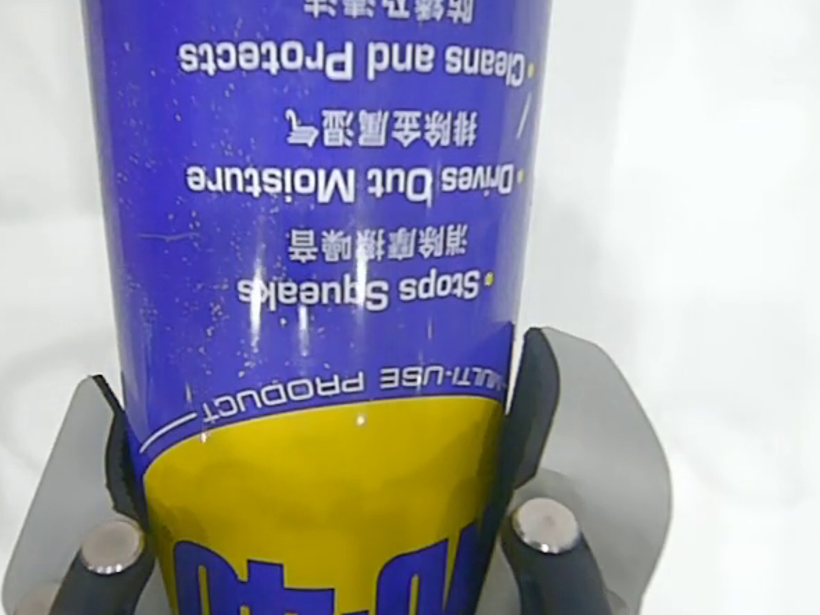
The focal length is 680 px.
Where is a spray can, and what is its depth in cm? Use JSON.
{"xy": [321, 25], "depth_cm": 6.8}
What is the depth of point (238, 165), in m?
0.074
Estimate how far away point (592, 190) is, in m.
0.162
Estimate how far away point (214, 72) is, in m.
0.071
